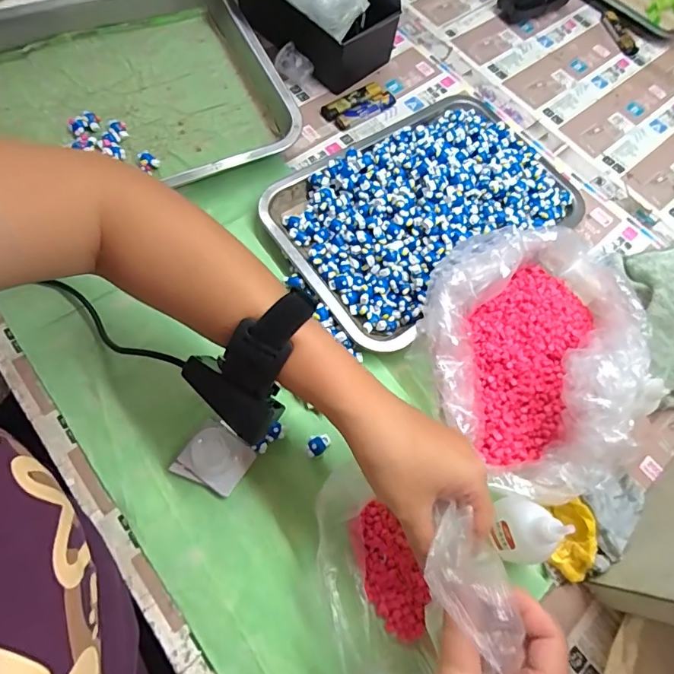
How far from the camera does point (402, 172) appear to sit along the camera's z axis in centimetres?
45.6

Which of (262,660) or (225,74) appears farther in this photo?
(225,74)

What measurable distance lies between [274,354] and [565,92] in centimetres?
55.5

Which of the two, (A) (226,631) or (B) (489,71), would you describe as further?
(B) (489,71)

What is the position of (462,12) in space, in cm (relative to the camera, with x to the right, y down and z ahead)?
(18.1, -46.5, 61.9)

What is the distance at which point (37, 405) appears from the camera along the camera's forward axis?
0.393m

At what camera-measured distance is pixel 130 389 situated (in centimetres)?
40.1

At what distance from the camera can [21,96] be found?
51.2 centimetres

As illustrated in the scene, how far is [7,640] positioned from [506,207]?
470 mm

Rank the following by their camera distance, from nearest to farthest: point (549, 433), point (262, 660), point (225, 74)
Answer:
point (262, 660)
point (549, 433)
point (225, 74)

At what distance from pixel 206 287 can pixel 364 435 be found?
12.8cm

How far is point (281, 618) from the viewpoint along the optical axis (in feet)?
1.143

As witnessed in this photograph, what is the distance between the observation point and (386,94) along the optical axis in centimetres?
53.6

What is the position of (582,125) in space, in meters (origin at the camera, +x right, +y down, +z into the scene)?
(0.310, -0.268, 0.555)

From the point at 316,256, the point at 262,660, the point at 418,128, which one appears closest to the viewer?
the point at 262,660

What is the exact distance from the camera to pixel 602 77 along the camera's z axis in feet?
1.933

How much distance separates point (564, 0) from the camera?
61.8 cm

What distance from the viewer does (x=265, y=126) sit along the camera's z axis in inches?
20.52

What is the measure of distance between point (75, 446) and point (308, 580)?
8.19 inches

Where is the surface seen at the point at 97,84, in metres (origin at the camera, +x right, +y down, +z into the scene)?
(-0.278, -0.295, 0.522)

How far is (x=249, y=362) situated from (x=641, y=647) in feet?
1.125

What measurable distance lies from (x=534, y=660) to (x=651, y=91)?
67.5 centimetres
